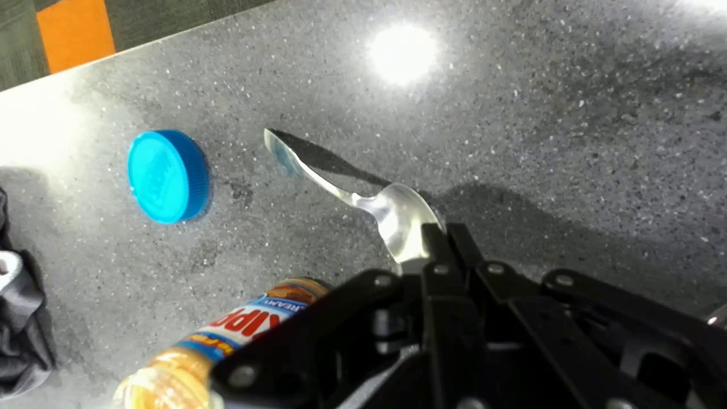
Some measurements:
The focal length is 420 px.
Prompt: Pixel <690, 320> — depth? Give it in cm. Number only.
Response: 10.3

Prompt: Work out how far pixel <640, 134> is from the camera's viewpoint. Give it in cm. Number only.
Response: 18.6

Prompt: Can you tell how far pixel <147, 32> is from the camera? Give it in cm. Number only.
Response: 171.9

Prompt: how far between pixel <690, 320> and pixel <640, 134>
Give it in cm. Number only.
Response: 11.1

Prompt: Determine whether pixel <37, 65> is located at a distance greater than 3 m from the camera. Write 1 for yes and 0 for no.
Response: 0

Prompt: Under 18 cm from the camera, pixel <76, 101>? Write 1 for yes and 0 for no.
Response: 0

